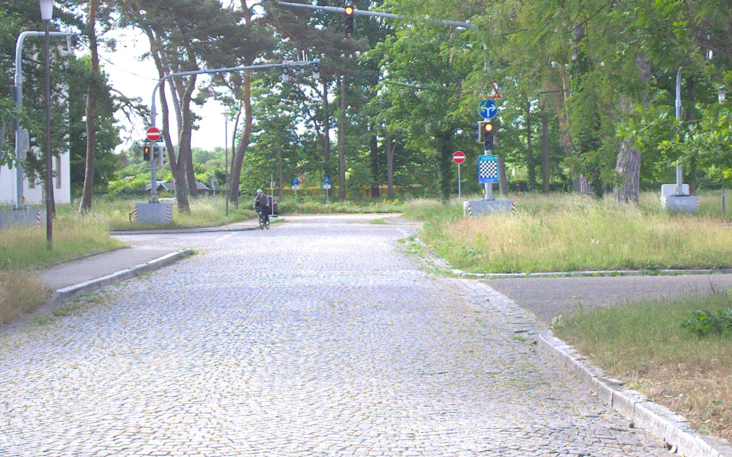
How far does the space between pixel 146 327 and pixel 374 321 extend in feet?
8.48

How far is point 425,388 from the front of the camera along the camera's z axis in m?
11.4

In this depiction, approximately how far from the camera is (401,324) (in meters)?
16.8

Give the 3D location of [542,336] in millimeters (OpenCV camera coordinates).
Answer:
(1891, 1147, 15936)

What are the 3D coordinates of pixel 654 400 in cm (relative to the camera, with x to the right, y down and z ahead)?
(198, 118, 1022)

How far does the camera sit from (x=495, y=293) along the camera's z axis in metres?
22.0

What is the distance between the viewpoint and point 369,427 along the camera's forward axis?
9654 mm

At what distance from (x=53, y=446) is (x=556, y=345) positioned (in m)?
6.74

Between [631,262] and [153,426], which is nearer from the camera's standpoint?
[153,426]

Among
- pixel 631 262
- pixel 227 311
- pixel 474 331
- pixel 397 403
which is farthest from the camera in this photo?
pixel 631 262

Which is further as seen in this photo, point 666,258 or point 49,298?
point 666,258

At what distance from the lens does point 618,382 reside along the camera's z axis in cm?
1158

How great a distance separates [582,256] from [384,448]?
18504mm

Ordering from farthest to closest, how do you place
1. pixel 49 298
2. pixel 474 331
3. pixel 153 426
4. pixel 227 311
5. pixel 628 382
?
pixel 49 298 → pixel 227 311 → pixel 474 331 → pixel 628 382 → pixel 153 426

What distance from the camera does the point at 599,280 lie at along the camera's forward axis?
77.8ft

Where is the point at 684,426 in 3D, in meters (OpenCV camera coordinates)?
(1.95, 1.21, 9.16)

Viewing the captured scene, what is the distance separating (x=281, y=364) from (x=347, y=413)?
2.78 m

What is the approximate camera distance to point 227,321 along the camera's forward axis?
1699 cm

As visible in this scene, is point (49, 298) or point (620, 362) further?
point (49, 298)

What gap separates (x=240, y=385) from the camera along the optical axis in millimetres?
11552

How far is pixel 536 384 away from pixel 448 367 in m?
0.95

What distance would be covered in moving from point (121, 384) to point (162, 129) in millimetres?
51460

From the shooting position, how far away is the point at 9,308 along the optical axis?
17.6m
